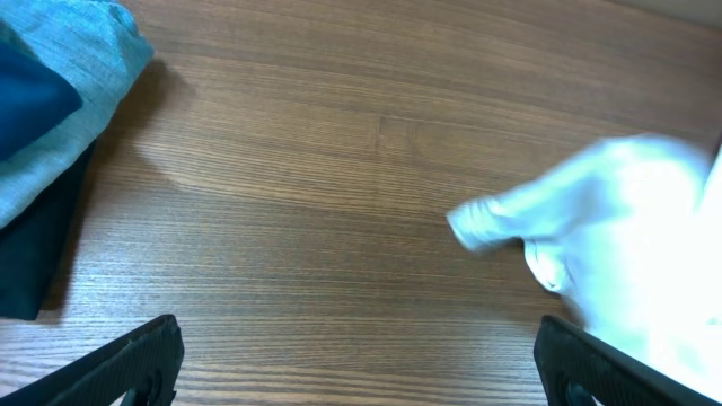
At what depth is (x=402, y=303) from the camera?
0.279 m

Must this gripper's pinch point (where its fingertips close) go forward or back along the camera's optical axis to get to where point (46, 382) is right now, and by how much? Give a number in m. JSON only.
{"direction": "back", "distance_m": 0.034}

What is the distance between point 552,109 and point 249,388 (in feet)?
1.308

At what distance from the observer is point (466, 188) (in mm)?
335

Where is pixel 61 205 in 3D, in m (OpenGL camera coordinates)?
(-0.195, -0.001, -0.235)

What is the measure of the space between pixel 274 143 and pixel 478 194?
187 millimetres

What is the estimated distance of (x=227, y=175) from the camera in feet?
0.940

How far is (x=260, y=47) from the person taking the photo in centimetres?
34.3

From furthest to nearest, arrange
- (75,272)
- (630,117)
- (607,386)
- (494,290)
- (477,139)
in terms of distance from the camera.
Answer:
1. (630,117)
2. (477,139)
3. (494,290)
4. (75,272)
5. (607,386)

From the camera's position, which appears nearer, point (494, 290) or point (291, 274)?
point (291, 274)

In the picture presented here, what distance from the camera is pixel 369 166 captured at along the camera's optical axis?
0.320 metres

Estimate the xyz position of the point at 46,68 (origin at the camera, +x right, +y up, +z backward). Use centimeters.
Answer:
(-16.6, 7.1, -19.1)

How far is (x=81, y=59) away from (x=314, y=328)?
0.237 m

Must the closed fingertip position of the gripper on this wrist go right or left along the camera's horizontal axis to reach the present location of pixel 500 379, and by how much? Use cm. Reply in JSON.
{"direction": "right", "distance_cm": 10.5}

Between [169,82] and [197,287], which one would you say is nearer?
[197,287]

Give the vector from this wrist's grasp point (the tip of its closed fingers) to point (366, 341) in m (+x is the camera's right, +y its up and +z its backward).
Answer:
(0.004, -0.065, -0.167)

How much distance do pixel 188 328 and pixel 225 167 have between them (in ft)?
0.399

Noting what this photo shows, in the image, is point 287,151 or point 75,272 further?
point 287,151

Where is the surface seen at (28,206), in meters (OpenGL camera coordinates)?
(-0.203, -0.002, -0.221)

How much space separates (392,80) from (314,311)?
0.235 meters

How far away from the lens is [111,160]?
0.885 feet

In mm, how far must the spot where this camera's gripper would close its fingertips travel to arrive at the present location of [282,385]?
175

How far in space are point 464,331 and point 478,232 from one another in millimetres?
84

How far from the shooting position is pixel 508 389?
0.891 feet

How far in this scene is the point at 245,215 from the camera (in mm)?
277

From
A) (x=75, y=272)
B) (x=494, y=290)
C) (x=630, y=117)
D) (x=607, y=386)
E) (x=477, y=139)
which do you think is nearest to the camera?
(x=607, y=386)

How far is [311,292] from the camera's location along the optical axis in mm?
267
